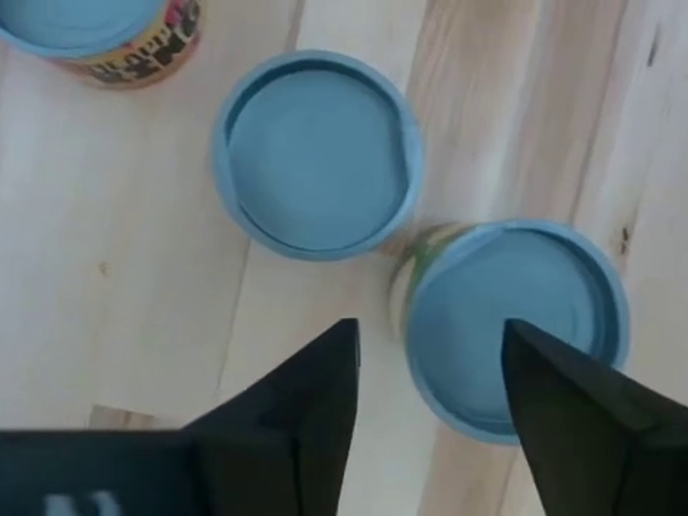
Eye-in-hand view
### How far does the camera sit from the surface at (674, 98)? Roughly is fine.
I'd say 18 centimetres.

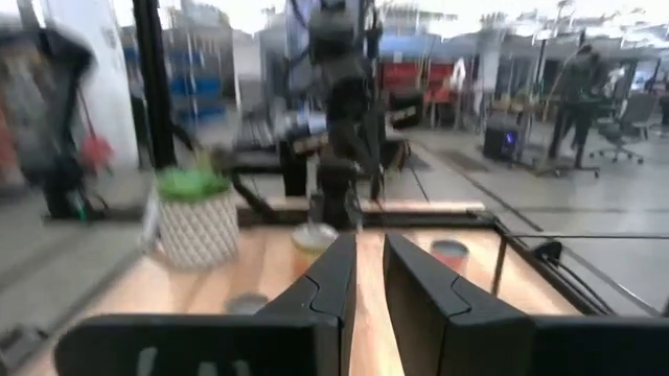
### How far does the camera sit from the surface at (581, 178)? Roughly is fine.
I'd say 434 centimetres.

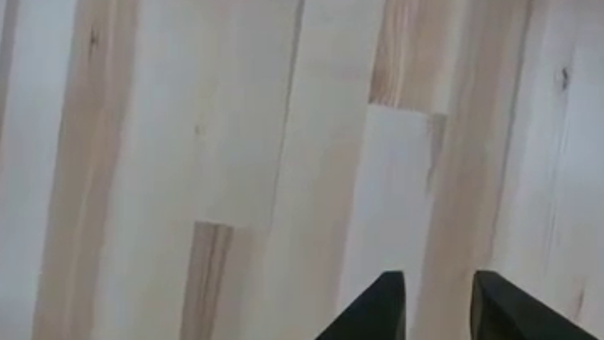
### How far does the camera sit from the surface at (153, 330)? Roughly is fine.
I'd say 33 centimetres.

